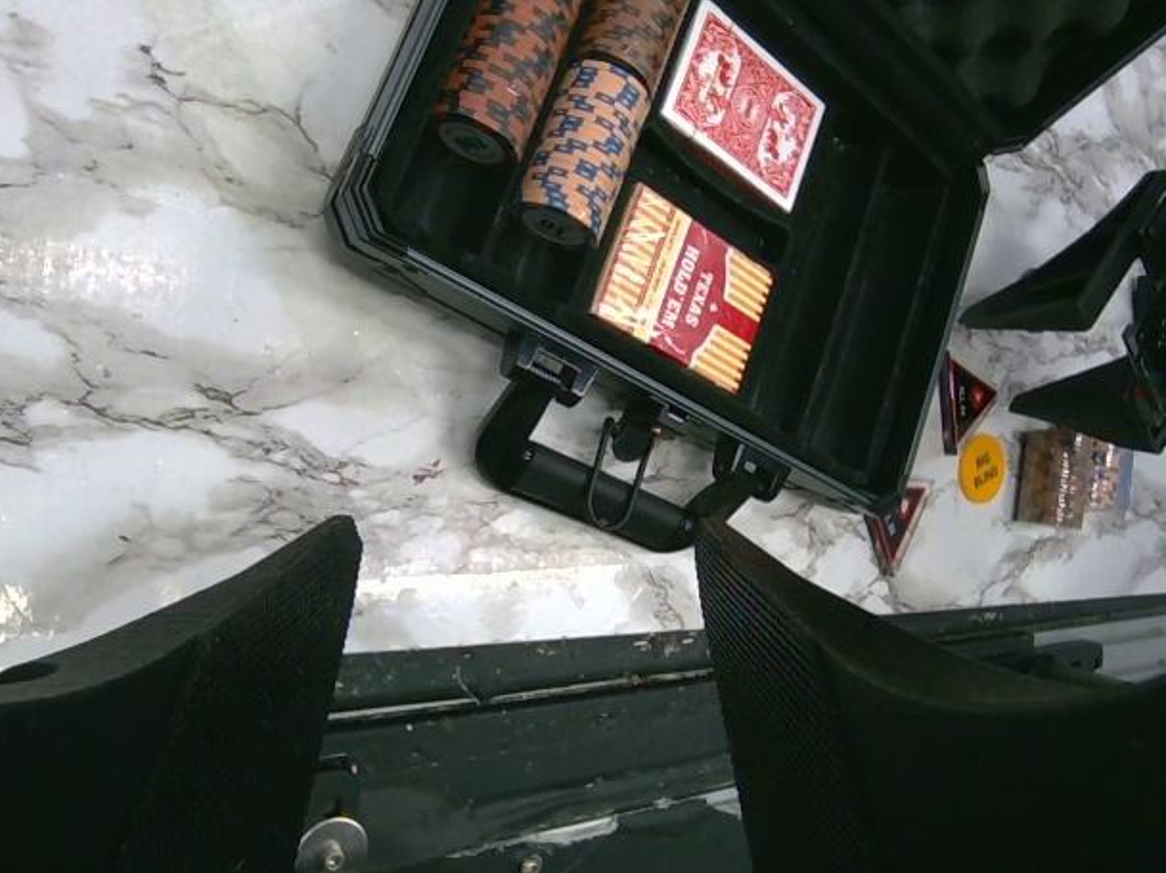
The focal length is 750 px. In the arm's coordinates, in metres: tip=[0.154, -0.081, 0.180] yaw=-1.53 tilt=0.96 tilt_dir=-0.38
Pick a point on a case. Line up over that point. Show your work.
Case: at (939, 69)
Spot straight below the gripper: (325, 475)
Gap right in the picture ≈ 0.295 m
Gap up in the picture ≈ 0.202 m
Picture right, in the arm's axes = (cos(yaw), sin(yaw)) = (cos(-1.53), sin(-1.53)) = (0.041, -0.999)
Picture up, in the arm's axes = (-sin(yaw), cos(yaw)) = (0.999, 0.041)
Move = gap right · picture right + gap up · picture up = 0.295 · (0.041, -0.999) + 0.202 · (0.999, 0.041) = (0.214, -0.286) m
New position = tip + move = (0.154, -0.081) + (0.214, -0.286) = (0.368, -0.367) m
Distance to move = √(0.214² + (-0.286)²) = 0.357 m
Already lined up (within 0.02 m)? 0.357 ≥ 0.02, so no
